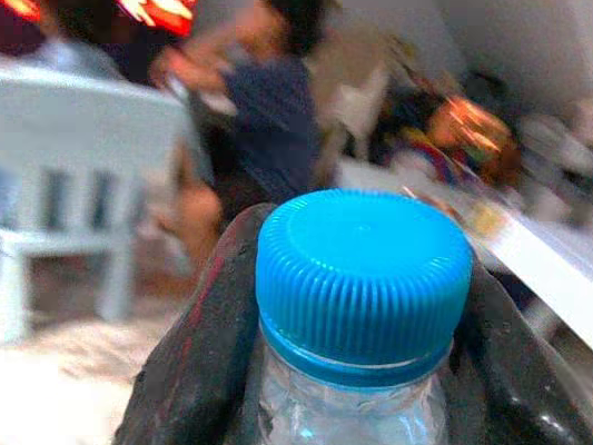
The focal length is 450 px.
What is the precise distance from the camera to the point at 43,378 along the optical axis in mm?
967

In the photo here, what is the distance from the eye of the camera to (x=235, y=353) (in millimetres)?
62

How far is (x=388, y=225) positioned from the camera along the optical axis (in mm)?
66

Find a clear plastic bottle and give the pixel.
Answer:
[357, 439]

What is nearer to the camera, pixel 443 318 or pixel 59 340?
pixel 443 318

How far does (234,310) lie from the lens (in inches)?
2.61

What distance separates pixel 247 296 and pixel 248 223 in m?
0.021

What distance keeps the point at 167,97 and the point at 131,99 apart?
7.6 centimetres

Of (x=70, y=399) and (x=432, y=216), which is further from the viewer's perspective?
(x=70, y=399)

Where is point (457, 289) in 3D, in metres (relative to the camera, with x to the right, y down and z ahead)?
(0.022, 0.009, 0.060)

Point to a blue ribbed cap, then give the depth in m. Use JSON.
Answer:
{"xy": [362, 279], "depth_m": 0.057}

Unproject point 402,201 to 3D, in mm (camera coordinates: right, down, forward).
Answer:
(17, -3, 72)

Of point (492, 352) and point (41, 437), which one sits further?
point (41, 437)

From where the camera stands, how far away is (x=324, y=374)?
61 mm

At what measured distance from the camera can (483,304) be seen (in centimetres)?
7.0

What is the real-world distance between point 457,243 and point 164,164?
1.041 metres

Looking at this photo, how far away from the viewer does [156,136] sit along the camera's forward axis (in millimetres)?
982

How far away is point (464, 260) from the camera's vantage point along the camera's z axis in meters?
0.063

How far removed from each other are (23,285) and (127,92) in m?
0.506
